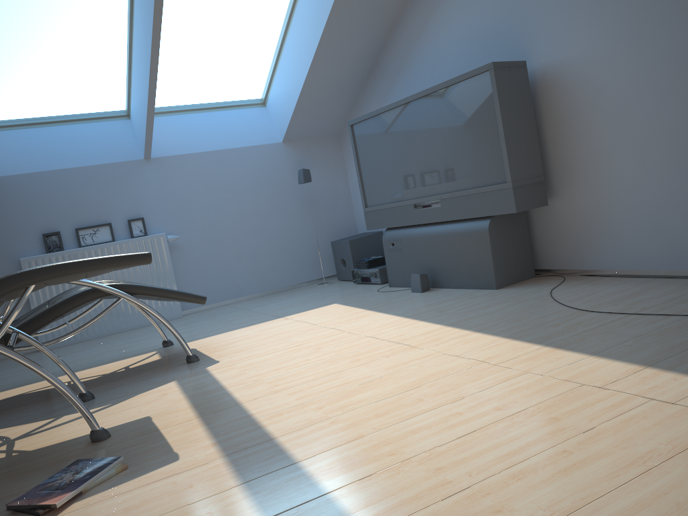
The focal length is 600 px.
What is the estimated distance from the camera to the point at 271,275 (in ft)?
19.9

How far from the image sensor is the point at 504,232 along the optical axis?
4050 millimetres

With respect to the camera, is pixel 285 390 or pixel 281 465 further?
pixel 285 390

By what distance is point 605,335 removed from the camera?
250 centimetres

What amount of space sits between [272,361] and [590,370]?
63.6 inches

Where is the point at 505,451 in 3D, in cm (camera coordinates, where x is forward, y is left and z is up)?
(160, -43, -52)

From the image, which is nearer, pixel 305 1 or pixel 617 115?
pixel 617 115

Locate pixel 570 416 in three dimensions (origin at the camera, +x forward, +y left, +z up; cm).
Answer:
(175, -66, -47)

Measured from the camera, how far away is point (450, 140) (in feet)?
13.6

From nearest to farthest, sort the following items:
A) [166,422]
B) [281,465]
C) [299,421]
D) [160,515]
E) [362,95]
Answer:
[160,515], [281,465], [299,421], [166,422], [362,95]

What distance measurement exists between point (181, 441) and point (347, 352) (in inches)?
42.3

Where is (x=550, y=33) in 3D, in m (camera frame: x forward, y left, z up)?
(3.77, -1.31, 1.42)

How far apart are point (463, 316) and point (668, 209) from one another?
127 cm

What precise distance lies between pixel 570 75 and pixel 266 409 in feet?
9.14

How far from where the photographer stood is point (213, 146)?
19.1ft

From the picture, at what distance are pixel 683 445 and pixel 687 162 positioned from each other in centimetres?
220

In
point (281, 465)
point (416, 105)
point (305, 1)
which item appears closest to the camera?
point (281, 465)

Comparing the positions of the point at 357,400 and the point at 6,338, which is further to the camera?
the point at 6,338

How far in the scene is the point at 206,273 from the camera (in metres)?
5.76

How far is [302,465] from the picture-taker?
69.0 inches

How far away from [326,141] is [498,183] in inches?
112

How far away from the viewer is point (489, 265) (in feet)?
13.1

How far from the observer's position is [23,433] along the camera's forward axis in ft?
8.69
